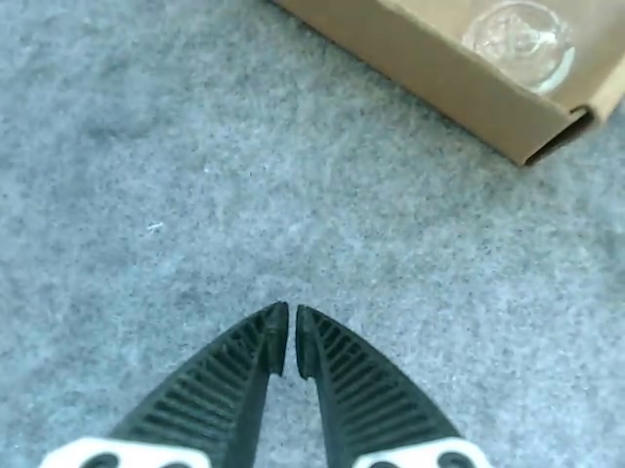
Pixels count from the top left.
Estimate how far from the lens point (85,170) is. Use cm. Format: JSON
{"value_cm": 15.8}
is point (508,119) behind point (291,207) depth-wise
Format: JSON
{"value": false}
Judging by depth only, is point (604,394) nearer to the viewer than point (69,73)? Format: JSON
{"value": true}
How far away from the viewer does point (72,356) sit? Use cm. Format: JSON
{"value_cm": 14.5}
